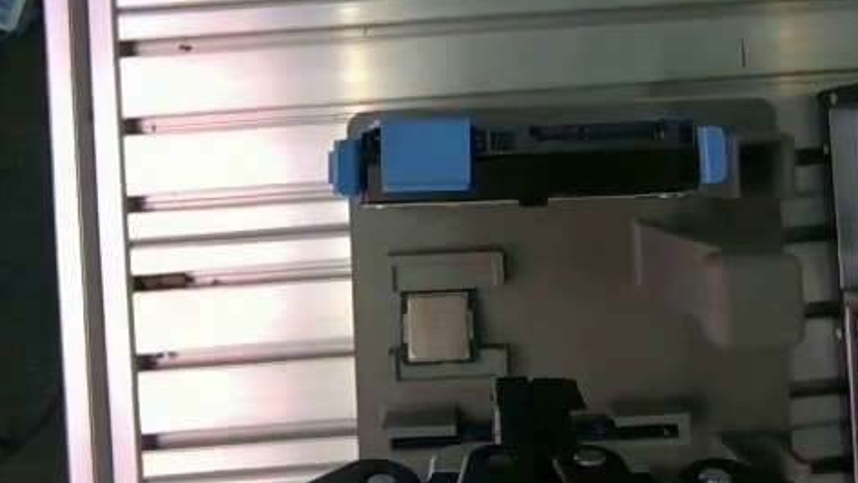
If the arm drove the camera straight at either of the disk or the loose processor chip located at x=438, y=325 at the same speed, which would leave more time to stop before impact?

the loose processor chip

Someone sees this photo reflected in a mirror. Which half, left or right, should they look at to find the part of the holder located at x=635, y=325?

left

Suppose the loose processor chip located at x=438, y=325 and the disk were aligned directly in front of the lens, one behind the other. Which would hide the other, the loose processor chip located at x=438, y=325 or the disk?

the disk

Turn the image upside down: which of the loose processor chip located at x=438, y=325 or the disk would now appear higher?

the loose processor chip

